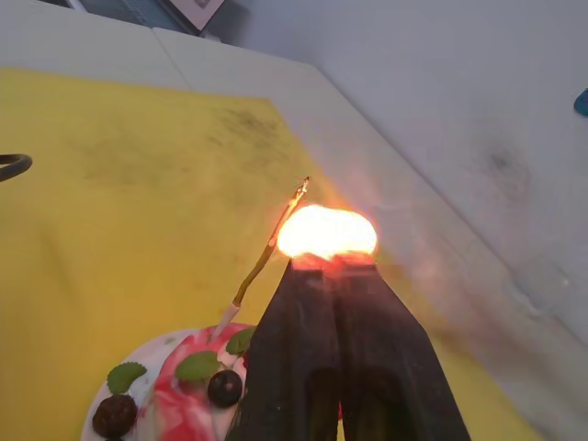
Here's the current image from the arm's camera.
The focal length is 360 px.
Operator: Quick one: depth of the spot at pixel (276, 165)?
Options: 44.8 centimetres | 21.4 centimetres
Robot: 44.8 centimetres
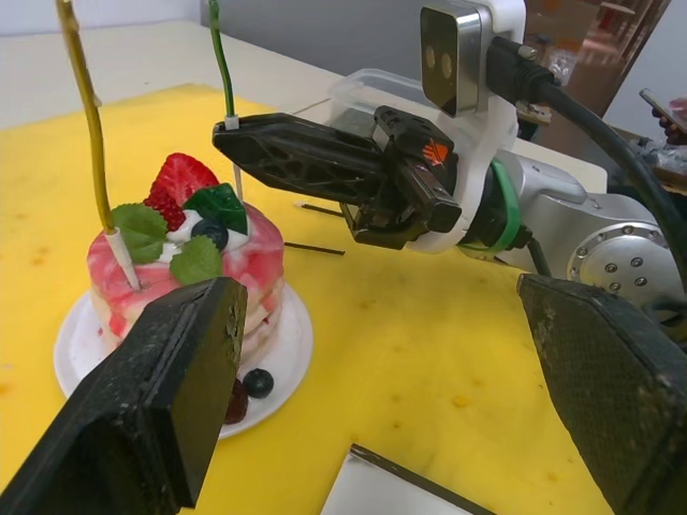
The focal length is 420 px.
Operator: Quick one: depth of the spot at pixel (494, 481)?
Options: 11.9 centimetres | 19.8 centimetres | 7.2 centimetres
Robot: 19.8 centimetres
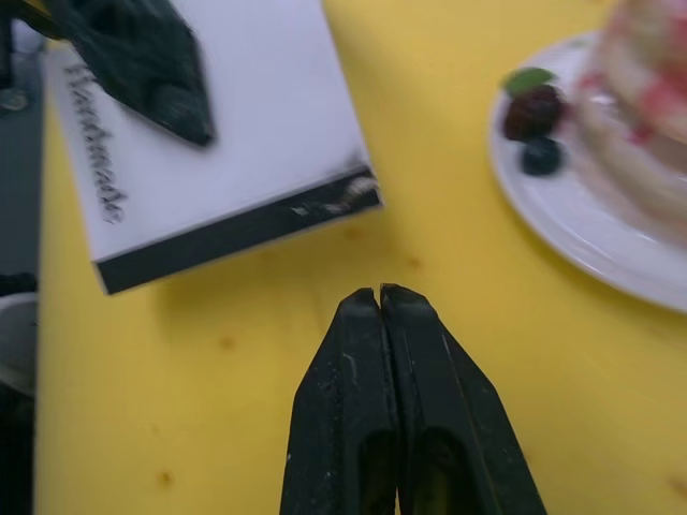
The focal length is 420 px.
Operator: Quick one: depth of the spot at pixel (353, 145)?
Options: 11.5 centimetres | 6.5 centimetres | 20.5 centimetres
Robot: 11.5 centimetres
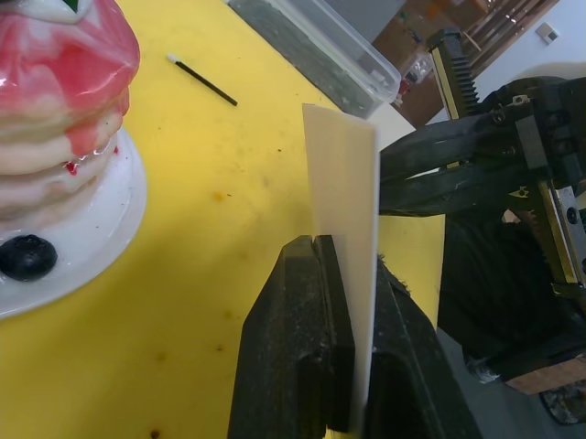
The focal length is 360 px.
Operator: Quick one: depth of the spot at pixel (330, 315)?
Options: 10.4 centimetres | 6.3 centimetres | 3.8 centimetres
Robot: 6.3 centimetres
